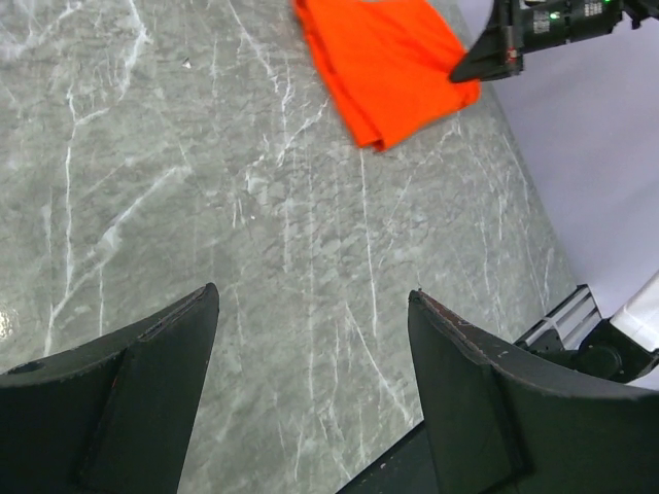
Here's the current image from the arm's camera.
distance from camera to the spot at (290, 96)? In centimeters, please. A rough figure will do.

44 cm

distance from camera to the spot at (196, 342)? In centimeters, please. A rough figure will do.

13 cm

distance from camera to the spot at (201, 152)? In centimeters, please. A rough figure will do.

36 cm

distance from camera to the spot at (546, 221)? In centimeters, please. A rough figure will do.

73 cm

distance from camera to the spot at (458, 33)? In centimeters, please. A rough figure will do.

74 cm

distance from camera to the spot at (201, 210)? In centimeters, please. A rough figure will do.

35 cm

